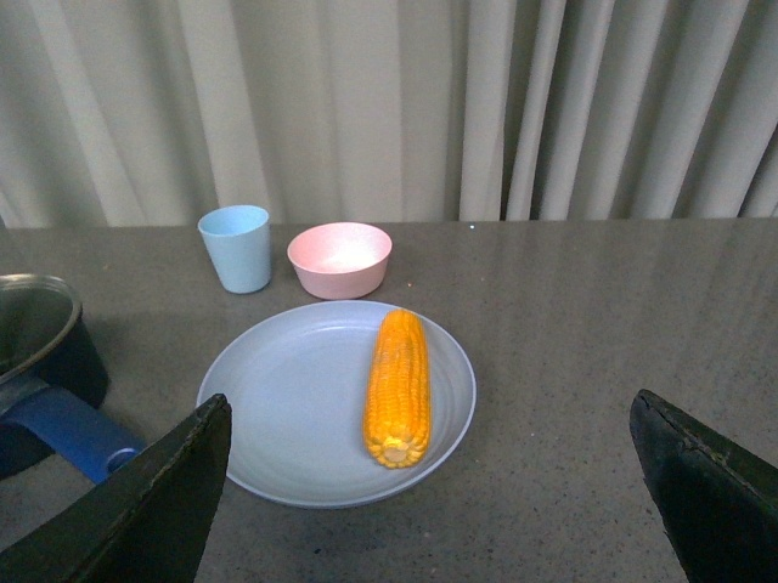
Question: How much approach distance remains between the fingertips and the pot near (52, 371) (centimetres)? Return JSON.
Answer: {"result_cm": 20.6}

